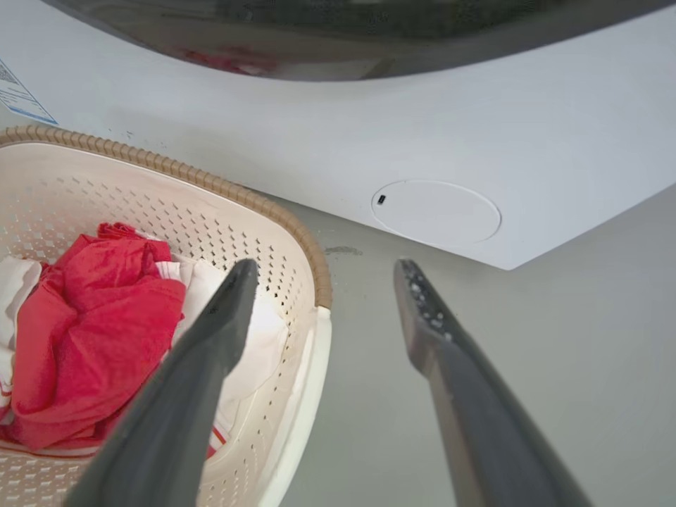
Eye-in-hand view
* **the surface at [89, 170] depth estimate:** 27.8 centimeters
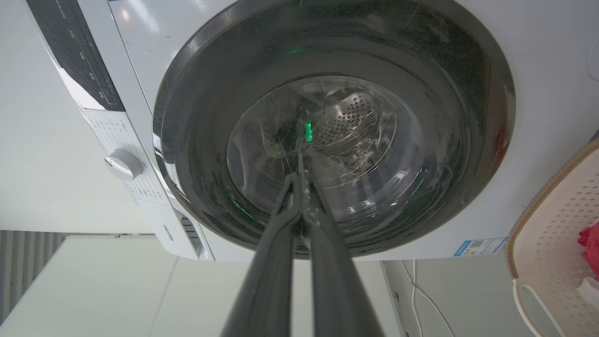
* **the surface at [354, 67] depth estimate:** 25.1 centimeters
